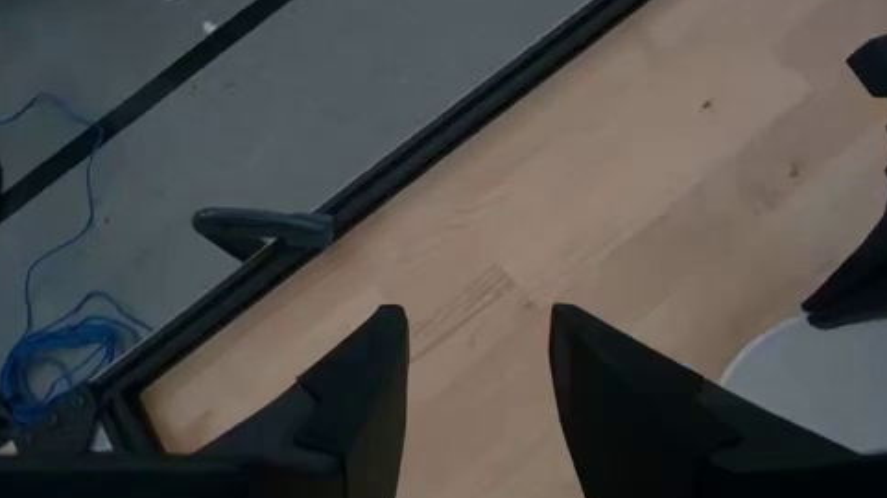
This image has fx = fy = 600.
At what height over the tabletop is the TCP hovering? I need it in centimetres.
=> 27.3
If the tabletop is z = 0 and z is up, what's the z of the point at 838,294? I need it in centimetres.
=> 8.9
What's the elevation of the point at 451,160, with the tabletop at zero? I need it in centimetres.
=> 0.0
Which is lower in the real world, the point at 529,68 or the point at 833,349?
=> point at 529,68
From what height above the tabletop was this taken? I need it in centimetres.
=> 38.2
